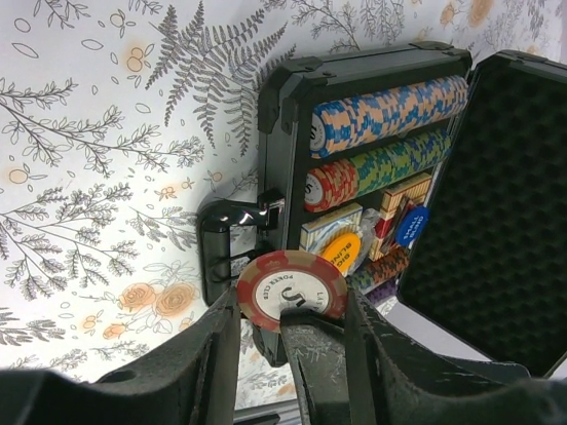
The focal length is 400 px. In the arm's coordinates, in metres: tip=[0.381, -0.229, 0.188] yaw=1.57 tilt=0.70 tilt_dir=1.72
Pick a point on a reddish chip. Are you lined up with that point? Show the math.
Reddish chip: pixel (285, 279)
Spot straight below the gripper: (293, 300)
Error right in the image: about -0.003 m
Error up in the image: about 0.013 m
Image right, in the arm's axes = (cos(yaw), sin(yaw)) = (cos(1.57), sin(1.57)) = (0.001, 1.000)
Image up, in the arm's axes = (-sin(yaw), cos(yaw)) = (-1.000, 0.001)
Move = error right * image right + error up * image up = -0.003 * (0.001, 1.000) + 0.013 * (-1.000, 0.001) = (-0.013, -0.003) m
New position = tip + move = (0.381, -0.229) + (-0.013, -0.003) = (0.368, -0.232) m
Distance to move = sqrt((-0.013)^2 + (-0.003)^2) = 0.013 m
Lined up (within 0.02 m)? 0.013 < 0.02, so yes
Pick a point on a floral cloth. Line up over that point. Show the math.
Floral cloth: pixel (111, 108)
Spot straight below the gripper: (293, 300)
Error right in the image: about 0.003 m
Error up in the image: about 0.011 m
Image right, in the arm's axes = (cos(yaw), sin(yaw)) = (cos(1.57), sin(1.57)) = (0.001, 1.000)
Image up, in the arm's axes = (-sin(yaw), cos(yaw)) = (-1.000, 0.001)
Move = error right * image right + error up * image up = 0.003 * (0.001, 1.000) + 0.011 * (-1.000, 0.001) = (-0.011, 0.003) m
New position = tip + move = (0.381, -0.229) + (-0.011, 0.003) = (0.370, -0.226) m
Distance to move = sqrt((-0.011)^2 + 0.003^2) = 0.011 m
Lined up already (within 0.02 m)? 0.011 < 0.02, so yes
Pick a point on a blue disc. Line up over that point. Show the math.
Blue disc: pixel (414, 221)
Spot straight below the gripper: (293, 300)
Error right in the image: about 0.245 m
Error up in the image: about -0.160 m (measured in the arm's xy plane; from this camera angle, the point appears above the landing spot)
Image right, in the arm's axes = (cos(yaw), sin(yaw)) = (cos(1.57), sin(1.57)) = (0.001, 1.000)
Image up, in the arm's axes = (-sin(yaw), cos(yaw)) = (-1.000, 0.001)
Move = error right * image right + error up * image up = 0.245 * (0.001, 1.000) + (-0.160) * (-1.000, 0.001) = (0.160, 0.245) m
New position = tip + move = (0.381, -0.229) + (0.160, 0.245) = (0.541, 0.016) m
Distance to move = sqrt(0.160^2 + 0.245^2) = 0.293 m
Lined up already (within 0.02 m)? 0.293 >= 0.02, so no
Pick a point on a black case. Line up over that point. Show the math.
Black case: pixel (515, 267)
Spot straight below the gripper: (293, 300)
Error right in the image: about 0.316 m
Error up in the image: about -0.204 m (measured in the arm's xy plane; from this camera angle, the point appears above the landing spot)
Image right, in the arm's axes = (cos(yaw), sin(yaw)) = (cos(1.57), sin(1.57)) = (0.001, 1.000)
Image up, in the arm's axes = (-sin(yaw), cos(yaw)) = (-1.000, 0.001)
Move = error right * image right + error up * image up = 0.316 * (0.001, 1.000) + (-0.204) * (-1.000, 0.001) = (0.204, 0.316) m
New position = tip + move = (0.381, -0.229) + (0.204, 0.316) = (0.585, 0.087) m
Distance to move = sqrt(0.204^2 + 0.316^2) = 0.376 m
Lined up already (within 0.02 m)? 0.376 >= 0.02, so no
